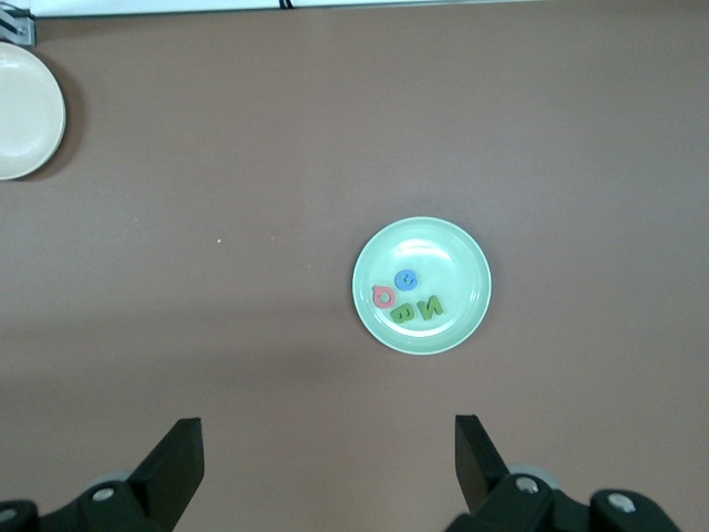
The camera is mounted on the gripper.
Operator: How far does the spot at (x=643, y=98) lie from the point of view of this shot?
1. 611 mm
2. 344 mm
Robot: 1
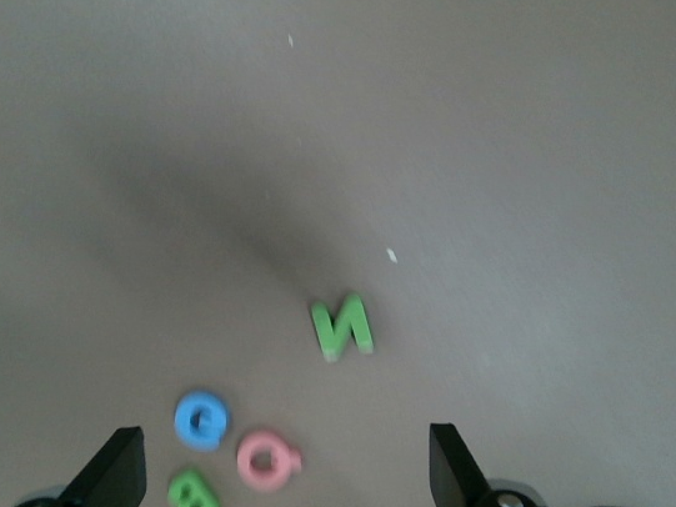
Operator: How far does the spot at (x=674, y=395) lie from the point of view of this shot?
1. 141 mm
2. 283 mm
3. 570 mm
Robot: 2
